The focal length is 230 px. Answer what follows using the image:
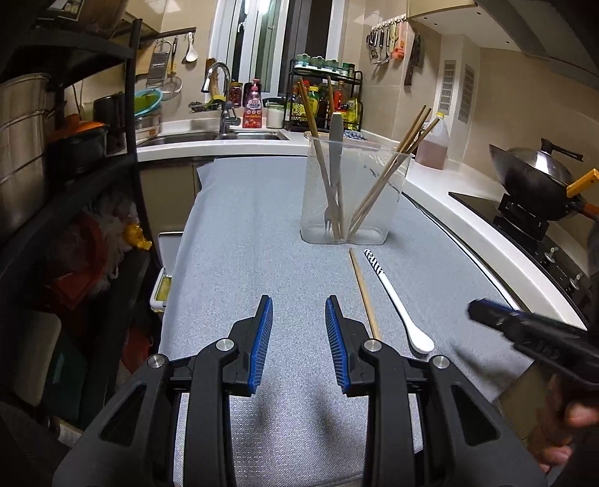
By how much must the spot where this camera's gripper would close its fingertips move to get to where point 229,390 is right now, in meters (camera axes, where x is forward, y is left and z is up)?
(-0.066, 0.024, -0.015)

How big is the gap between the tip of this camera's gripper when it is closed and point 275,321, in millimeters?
102

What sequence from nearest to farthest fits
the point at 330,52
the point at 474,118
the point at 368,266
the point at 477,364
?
1. the point at 477,364
2. the point at 368,266
3. the point at 474,118
4. the point at 330,52

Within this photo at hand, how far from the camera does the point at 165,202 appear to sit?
744 mm

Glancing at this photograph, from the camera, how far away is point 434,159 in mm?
795

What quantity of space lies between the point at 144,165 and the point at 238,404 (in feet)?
2.688

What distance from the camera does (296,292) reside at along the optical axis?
0.256 metres

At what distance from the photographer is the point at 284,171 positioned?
61.4 cm

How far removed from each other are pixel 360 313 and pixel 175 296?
20.9 cm

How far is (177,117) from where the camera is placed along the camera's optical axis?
1.019 m

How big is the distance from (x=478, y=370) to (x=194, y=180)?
87.8 centimetres

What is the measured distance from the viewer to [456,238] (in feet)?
1.305

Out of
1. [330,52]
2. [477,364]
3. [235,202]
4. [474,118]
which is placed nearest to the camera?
[477,364]

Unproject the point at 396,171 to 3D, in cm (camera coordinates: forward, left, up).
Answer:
(29.6, -13.7, 10.3)

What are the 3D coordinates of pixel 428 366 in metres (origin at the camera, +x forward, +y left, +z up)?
(0.065, -0.047, -0.044)

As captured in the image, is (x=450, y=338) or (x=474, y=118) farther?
(x=474, y=118)

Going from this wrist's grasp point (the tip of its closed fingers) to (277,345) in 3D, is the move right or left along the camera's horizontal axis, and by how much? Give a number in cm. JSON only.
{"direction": "left", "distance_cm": 2.1}

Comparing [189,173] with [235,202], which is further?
[189,173]

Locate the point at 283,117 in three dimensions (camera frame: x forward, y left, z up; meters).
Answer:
(1.134, 0.091, 0.694)

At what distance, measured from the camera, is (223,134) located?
102.6 centimetres

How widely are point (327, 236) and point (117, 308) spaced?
0.665 m

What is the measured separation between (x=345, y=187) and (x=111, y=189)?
0.813m

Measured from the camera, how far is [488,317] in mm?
130

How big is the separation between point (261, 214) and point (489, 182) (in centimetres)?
96.6

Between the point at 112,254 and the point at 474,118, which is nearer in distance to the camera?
the point at 112,254

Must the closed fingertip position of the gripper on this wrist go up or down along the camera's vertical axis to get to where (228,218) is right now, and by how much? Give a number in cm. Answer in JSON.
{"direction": "up", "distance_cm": 7.7}

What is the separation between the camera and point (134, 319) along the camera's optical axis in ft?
1.881
